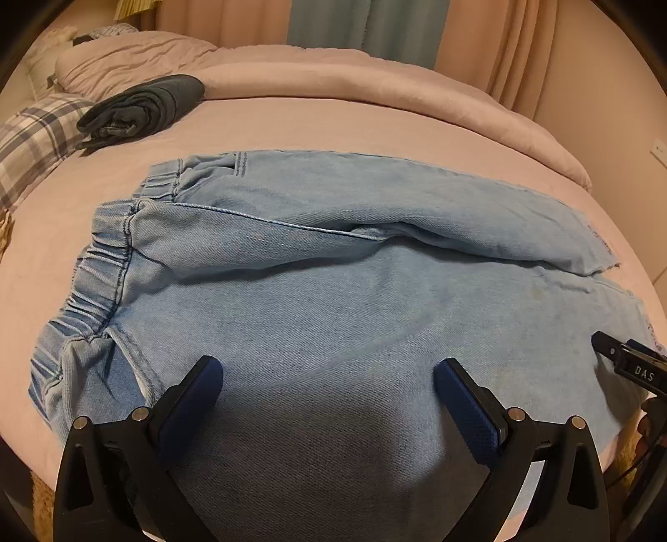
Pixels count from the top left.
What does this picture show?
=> A pair of gripper fingers reaches over light blue pants laid on a pink bed, with a dark rolled-up cloth and a plaid pillow nearby.
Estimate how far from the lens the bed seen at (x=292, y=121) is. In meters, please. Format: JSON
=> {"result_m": 0.326}
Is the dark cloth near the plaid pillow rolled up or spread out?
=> Rolled up
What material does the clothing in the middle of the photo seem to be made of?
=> Denim
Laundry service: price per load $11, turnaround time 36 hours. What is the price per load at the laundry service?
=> The price per load is $11.
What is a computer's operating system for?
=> It manages the computer's hardware and lets other programs run on it.
